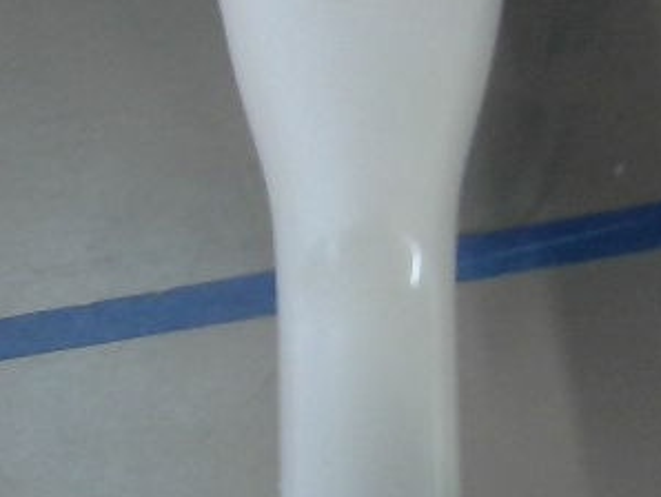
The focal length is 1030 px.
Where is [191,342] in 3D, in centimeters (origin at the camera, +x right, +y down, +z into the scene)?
(-3.0, 2.1, 22.4)

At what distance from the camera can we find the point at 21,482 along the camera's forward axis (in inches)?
9.36

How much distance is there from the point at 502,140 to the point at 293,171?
0.089 metres

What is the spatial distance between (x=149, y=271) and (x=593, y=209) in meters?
0.093

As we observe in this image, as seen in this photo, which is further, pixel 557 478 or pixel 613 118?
pixel 557 478

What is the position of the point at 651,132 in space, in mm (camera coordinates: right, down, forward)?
(62, -22, 206)

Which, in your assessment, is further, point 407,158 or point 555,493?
point 555,493

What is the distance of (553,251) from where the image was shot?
0.214 metres

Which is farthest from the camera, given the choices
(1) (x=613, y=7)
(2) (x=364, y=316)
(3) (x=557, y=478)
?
(3) (x=557, y=478)

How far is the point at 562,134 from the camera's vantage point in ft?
0.679

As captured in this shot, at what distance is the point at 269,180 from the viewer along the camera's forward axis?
133mm

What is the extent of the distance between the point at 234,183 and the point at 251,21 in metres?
0.087

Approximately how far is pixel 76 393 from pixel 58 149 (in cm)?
5.6

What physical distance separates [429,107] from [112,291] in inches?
4.56

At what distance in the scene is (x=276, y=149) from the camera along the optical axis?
0.130m

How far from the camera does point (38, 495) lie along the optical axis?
0.782 feet

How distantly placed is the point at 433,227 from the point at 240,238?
9.5 centimetres

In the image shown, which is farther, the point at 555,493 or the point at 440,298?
the point at 555,493

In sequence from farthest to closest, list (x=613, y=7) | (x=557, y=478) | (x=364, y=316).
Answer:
1. (x=557, y=478)
2. (x=613, y=7)
3. (x=364, y=316)

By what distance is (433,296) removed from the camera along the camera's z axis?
12.8 centimetres

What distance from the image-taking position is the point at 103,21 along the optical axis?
0.673 feet

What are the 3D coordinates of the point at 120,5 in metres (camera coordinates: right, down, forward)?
(-0.041, -0.047, 0.204)

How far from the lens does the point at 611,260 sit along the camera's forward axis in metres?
0.214
